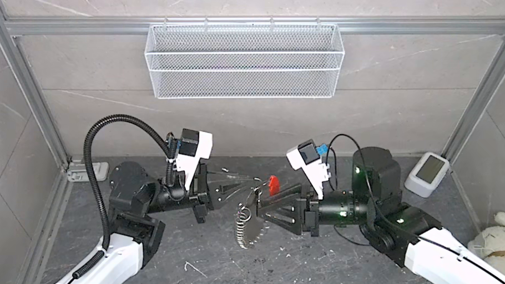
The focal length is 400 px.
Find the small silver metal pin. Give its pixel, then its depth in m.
(187, 263), 1.002 m
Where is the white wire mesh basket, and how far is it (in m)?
(180, 65), 0.963 m
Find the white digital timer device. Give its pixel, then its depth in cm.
(423, 180), 112.7 cm
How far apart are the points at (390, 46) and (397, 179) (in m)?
0.55
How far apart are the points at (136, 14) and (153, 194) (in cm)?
52.1
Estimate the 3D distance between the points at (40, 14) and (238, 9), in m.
0.46
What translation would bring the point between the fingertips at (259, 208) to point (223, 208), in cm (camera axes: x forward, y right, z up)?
-2.0, -6.3, 0.0
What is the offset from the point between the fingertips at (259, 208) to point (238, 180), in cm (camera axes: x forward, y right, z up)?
-4.7, -3.7, 4.7
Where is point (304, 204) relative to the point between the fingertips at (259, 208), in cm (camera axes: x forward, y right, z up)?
-6.2, 6.8, 0.8
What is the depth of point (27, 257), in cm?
107.8
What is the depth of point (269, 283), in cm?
96.9
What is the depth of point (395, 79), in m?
1.07
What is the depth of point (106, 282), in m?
0.55
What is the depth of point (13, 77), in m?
1.02
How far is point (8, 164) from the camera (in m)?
0.99
